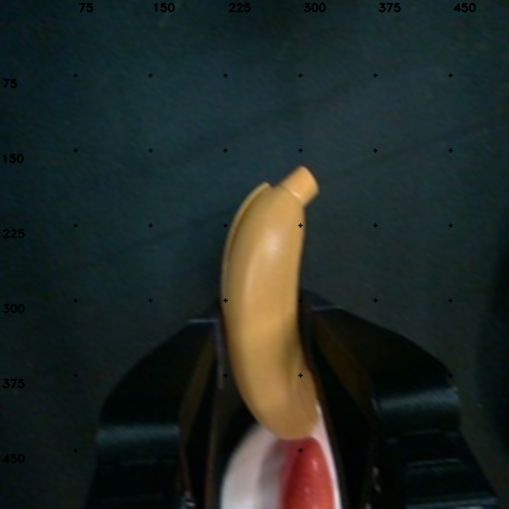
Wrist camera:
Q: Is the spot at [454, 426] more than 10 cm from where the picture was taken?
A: Nope
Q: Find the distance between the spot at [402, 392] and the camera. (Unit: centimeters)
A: 7.2 cm
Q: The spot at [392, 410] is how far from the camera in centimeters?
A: 7.1 cm
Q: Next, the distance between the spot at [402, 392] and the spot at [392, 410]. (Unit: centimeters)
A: 0.4 cm
